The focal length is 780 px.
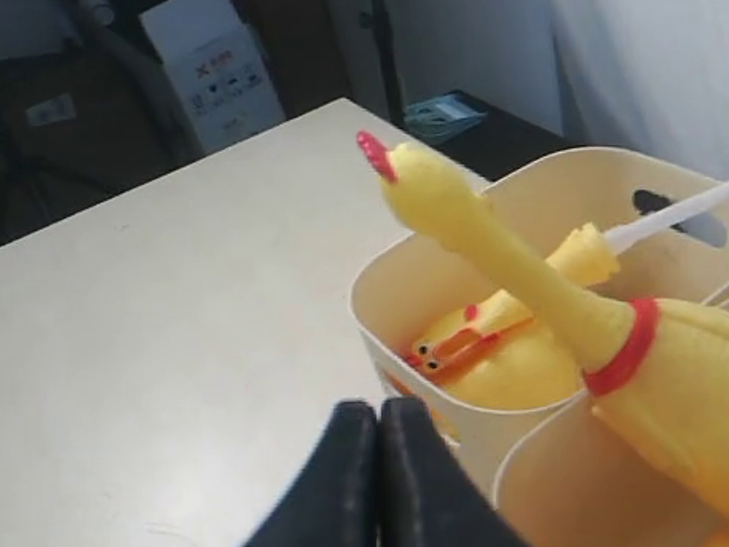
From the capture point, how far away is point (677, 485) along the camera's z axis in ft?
1.499

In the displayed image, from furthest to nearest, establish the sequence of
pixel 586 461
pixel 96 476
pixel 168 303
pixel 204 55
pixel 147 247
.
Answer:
pixel 204 55 > pixel 147 247 > pixel 168 303 > pixel 96 476 > pixel 586 461

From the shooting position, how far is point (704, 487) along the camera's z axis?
366 mm

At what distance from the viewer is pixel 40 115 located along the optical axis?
72.06 inches

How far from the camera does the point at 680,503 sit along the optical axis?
0.464m

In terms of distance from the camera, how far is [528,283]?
1.202ft

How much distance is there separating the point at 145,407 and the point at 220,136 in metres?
1.205

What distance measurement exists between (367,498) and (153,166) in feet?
6.670

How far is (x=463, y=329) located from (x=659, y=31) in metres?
0.401

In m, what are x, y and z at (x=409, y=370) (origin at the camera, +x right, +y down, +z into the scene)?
(0.025, 0.054, 0.436)

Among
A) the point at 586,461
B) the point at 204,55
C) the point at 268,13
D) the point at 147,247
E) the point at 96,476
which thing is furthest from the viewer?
the point at 268,13

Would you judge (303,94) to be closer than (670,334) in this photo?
No

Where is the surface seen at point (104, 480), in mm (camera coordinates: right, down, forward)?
(-200, 159, 618)

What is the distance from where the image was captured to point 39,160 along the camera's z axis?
1.680 meters

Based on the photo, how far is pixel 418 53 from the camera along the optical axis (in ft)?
5.284

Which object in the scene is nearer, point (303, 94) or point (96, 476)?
point (96, 476)

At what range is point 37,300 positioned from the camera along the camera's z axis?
84.2 cm

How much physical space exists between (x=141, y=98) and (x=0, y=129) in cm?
42.3

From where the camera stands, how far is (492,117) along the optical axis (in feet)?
4.359

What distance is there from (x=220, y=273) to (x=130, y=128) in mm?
1280

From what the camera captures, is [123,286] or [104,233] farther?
[104,233]

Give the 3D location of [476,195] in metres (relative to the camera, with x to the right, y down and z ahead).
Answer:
(0.053, -0.037, 0.369)

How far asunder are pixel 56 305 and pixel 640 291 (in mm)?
579
